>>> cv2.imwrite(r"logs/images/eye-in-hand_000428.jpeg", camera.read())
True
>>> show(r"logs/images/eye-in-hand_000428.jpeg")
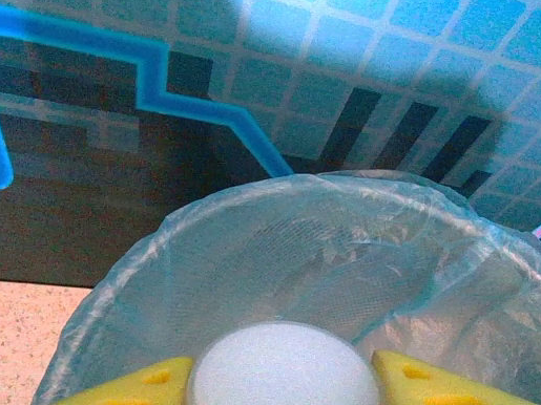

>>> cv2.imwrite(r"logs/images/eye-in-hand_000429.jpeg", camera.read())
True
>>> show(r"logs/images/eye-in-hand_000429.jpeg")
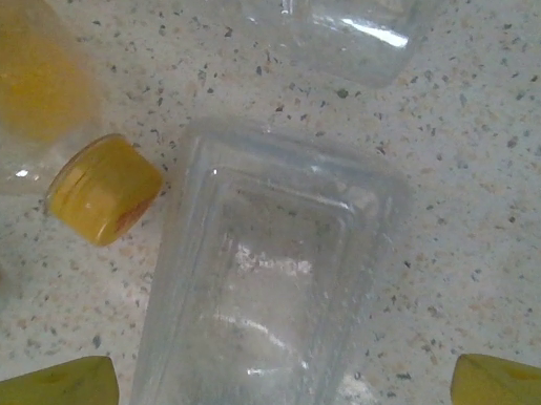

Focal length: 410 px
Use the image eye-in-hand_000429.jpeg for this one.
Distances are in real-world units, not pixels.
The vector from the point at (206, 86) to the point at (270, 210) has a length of 2.0 in.
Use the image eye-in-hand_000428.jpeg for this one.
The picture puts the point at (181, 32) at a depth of 9.1 in.
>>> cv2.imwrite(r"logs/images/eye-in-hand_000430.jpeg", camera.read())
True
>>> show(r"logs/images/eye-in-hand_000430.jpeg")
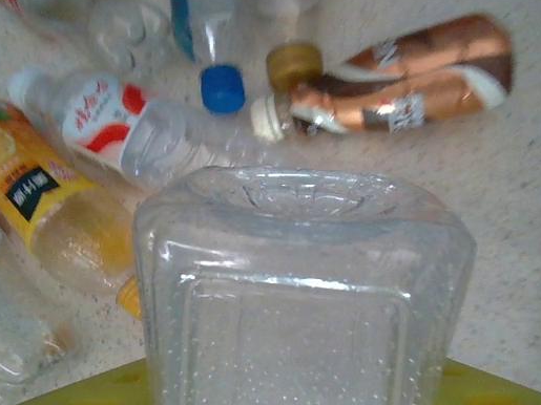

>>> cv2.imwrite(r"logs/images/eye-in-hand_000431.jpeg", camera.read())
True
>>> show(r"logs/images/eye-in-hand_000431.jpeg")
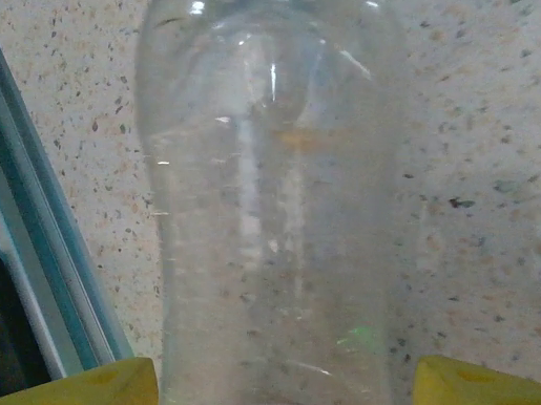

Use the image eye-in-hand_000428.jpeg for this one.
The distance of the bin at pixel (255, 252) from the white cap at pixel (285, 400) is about 6.1 in.
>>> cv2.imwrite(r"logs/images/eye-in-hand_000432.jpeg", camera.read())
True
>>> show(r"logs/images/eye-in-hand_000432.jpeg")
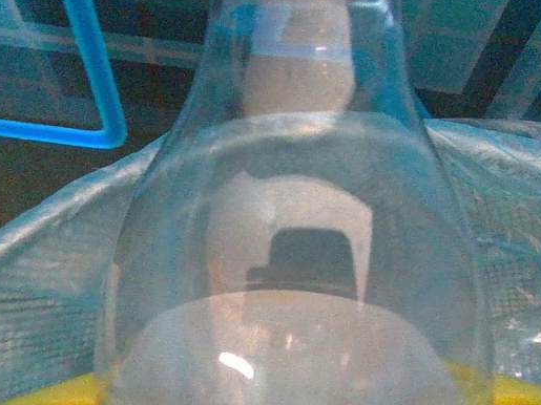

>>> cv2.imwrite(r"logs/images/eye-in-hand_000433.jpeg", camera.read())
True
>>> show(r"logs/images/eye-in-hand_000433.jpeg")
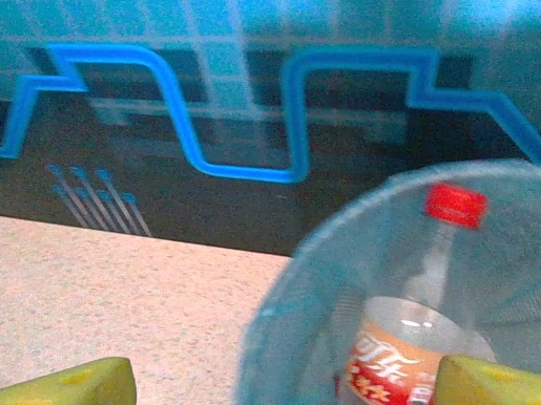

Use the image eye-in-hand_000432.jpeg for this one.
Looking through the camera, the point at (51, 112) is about 11.8 in away.
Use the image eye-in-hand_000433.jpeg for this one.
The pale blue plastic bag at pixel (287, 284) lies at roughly 7.9 in from the camera.
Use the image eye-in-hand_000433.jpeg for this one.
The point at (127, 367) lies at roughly 3.5 in from the camera.
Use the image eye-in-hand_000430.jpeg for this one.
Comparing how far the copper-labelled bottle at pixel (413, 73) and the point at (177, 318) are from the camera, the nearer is the point at (177, 318).
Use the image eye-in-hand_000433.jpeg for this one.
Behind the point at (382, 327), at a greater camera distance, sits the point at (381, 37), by 3.1 in.
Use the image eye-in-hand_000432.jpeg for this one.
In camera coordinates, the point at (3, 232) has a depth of 4.2 in.
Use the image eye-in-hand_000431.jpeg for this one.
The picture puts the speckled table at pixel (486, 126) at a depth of 4.4 in.
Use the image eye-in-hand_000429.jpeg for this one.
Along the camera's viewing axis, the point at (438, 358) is 6.0 in out.
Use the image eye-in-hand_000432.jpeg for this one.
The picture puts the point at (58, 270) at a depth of 4.6 in.
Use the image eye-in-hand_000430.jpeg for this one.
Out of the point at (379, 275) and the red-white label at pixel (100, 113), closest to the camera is the point at (379, 275).
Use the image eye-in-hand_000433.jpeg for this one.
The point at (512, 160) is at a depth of 13.6 in.
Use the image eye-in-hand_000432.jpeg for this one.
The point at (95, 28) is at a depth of 9.6 in.
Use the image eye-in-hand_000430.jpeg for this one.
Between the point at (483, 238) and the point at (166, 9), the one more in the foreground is the point at (483, 238).
